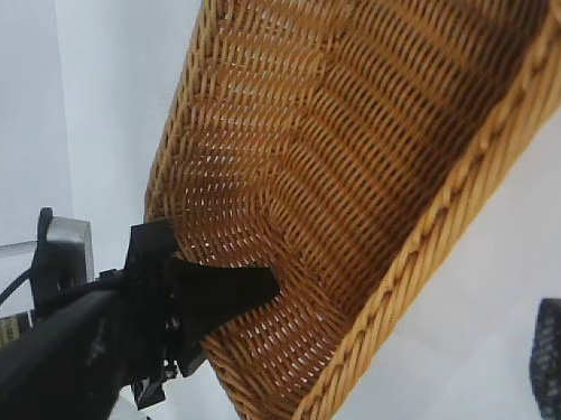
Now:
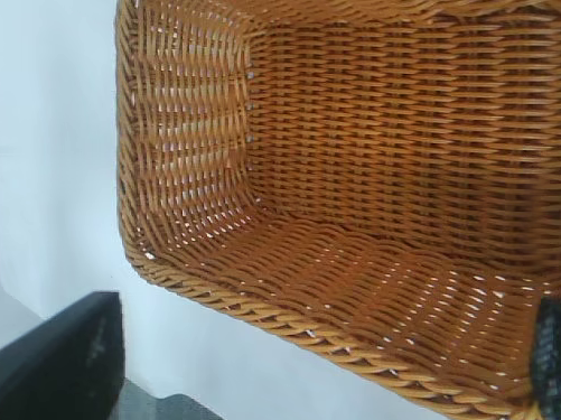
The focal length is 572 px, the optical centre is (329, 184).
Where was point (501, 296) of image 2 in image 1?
out of view
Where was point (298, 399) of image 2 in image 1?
out of view
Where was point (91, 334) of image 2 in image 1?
on the gripper
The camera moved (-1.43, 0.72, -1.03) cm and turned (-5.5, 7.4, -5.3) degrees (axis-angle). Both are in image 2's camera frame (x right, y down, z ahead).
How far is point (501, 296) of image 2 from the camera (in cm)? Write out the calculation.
Match in image 1: out of view, so can't triangulate
Estimated depth ~ 26.9 cm
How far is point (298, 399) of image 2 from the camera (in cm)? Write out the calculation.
Match in image 1: out of view, so can't triangulate
Estimated depth ~ 39.1 cm
